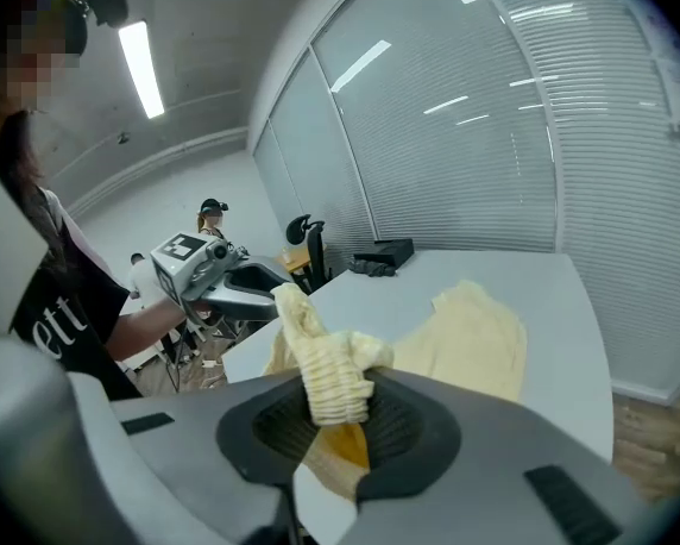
Say the depth of the point at x=492, y=273. A rough figure will do. Tell me briefly.
It's about 0.5 metres away.

Would you say the point at x=189, y=294 is behind the point at x=313, y=179, depth-wise, from the camera's view?
no

Along the viewing direction, how far away is the point at x=397, y=149? A rough figure will do. Tell me briefly.
Estimated at 0.8 metres.

What is the direct line distance between the point at x=189, y=294 and the point at x=492, y=273? A rough figure will do. Tell me briefly.
Roughly 0.8 metres.

Hey, which is nearer the camera, the point at x=289, y=204 or the point at x=356, y=250? Tell me briefly.
The point at x=356, y=250 sits closer.

How far back from the lens is the point at x=301, y=112? A rough figure will do. Tell me briefly.
Its depth is about 1.2 metres.

Estimate the true distance between the point at x=397, y=149 and the point at x=356, y=250. A rough figure will do. Tell me briefly.
Close to 0.9 metres.

